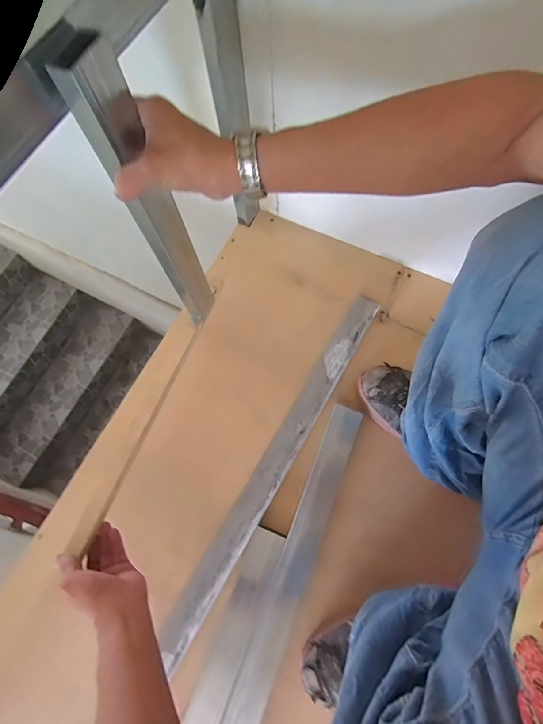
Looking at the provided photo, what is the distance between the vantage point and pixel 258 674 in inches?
21.43

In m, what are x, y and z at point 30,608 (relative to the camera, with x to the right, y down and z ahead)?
(-0.612, 0.625, 0.877)

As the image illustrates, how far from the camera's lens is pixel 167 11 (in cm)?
48.3

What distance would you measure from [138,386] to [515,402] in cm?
56.6

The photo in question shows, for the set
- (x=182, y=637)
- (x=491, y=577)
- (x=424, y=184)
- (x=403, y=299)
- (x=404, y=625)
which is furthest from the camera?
(x=403, y=299)

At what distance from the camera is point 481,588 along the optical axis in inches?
13.83

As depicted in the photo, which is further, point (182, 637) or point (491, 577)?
point (182, 637)

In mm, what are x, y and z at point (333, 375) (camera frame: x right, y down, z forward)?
(108, 24, 604)

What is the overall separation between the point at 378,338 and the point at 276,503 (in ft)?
1.17

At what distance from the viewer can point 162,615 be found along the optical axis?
523 millimetres

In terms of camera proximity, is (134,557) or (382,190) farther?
(134,557)

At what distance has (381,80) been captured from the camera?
1.364 ft

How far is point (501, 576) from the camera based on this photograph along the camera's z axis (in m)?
0.35

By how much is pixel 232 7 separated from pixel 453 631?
27.72 inches

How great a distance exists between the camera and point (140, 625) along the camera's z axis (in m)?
0.39

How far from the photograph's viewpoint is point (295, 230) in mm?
726

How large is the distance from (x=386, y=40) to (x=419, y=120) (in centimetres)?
19.1

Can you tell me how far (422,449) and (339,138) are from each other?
1.287 feet

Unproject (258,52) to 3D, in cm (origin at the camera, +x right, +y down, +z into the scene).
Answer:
(-1.8, -40.3, 45.1)

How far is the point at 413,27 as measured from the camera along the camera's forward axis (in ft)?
1.15

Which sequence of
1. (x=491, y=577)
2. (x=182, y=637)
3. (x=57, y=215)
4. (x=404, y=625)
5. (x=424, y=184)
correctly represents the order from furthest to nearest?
(x=57, y=215), (x=182, y=637), (x=404, y=625), (x=491, y=577), (x=424, y=184)

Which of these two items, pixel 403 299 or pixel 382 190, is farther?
pixel 403 299

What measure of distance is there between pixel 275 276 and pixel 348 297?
15.1 centimetres
